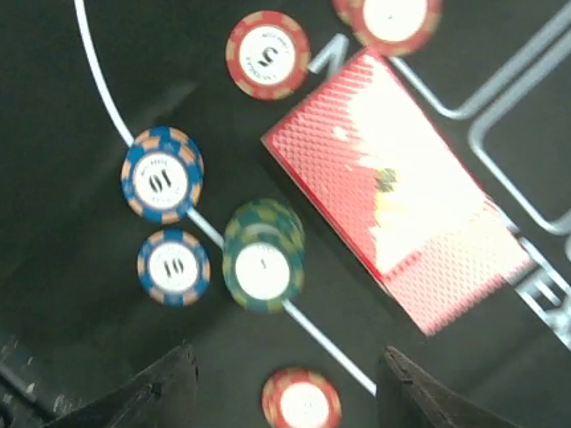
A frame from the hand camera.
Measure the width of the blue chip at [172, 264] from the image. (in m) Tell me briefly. The blue chip at [172, 264] measures 0.039 m across.
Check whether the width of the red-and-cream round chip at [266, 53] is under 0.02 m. no
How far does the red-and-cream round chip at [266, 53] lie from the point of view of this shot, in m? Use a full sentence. The red-and-cream round chip at [266, 53] lies at roughly 0.249 m from the camera.
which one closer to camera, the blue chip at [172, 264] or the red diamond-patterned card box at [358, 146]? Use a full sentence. Checking the blue chip at [172, 264] against the red diamond-patterned card box at [358, 146], the one with less depth is the red diamond-patterned card box.
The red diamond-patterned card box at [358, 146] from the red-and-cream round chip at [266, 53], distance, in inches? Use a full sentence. A straight line from the red diamond-patterned card box at [358, 146] to the red-and-cream round chip at [266, 53] would be 2.5 in long.
